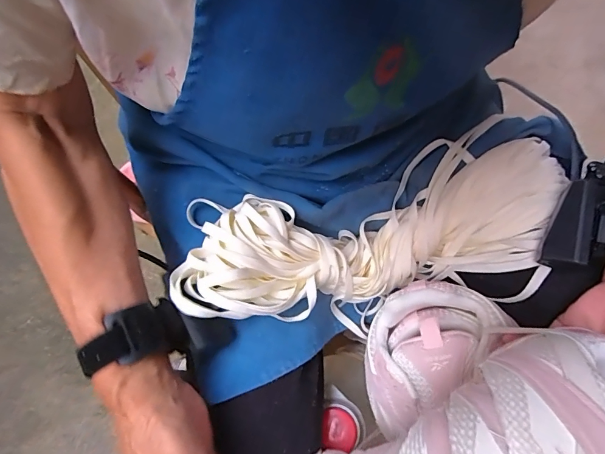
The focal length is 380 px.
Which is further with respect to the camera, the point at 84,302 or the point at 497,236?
the point at 497,236

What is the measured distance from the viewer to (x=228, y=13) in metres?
0.190

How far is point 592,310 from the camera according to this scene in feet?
0.897

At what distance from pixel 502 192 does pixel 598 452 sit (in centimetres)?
21.0

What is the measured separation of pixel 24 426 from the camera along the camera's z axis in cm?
71.4

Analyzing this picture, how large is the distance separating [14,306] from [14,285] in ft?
0.142

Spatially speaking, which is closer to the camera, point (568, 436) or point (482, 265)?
point (568, 436)

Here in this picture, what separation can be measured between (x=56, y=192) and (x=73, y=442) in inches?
26.18

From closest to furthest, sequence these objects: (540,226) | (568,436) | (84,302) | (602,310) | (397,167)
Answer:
(568,436) → (84,302) → (602,310) → (540,226) → (397,167)

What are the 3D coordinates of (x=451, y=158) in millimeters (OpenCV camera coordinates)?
(140, -64, 359)

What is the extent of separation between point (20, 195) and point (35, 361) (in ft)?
2.157

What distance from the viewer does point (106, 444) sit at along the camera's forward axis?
0.682 m

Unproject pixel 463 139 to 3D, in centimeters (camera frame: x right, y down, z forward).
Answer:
(15.2, -8.3, 36.1)

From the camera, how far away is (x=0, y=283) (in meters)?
0.805

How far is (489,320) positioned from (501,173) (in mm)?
130

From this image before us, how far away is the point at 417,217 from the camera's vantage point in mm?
355

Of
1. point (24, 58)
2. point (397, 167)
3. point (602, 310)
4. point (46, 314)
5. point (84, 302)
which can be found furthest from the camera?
point (46, 314)

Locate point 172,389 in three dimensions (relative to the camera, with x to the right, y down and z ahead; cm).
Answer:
(-8.3, 10.4, 24.6)

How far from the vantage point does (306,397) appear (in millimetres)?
312

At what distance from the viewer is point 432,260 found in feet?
1.205

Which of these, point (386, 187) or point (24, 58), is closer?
point (24, 58)

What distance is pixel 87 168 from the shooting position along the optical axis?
26.7cm

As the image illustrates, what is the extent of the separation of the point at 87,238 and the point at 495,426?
26.3 cm
